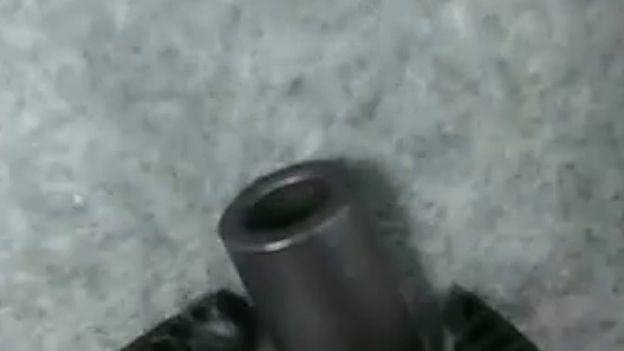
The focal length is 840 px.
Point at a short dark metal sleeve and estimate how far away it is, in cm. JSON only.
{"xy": [307, 253], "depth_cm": 10.0}
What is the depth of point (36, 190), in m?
0.11
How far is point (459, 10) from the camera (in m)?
0.10
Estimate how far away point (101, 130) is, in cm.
10.7
